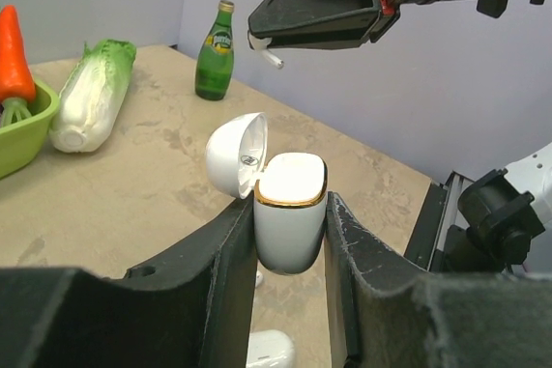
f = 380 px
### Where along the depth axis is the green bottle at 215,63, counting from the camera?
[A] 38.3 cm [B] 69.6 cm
[B] 69.6 cm

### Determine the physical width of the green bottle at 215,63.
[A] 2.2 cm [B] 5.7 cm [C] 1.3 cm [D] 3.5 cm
[B] 5.7 cm

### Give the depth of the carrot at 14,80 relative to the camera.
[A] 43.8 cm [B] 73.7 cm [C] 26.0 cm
[A] 43.8 cm

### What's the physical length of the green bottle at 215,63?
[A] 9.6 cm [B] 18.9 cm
[B] 18.9 cm

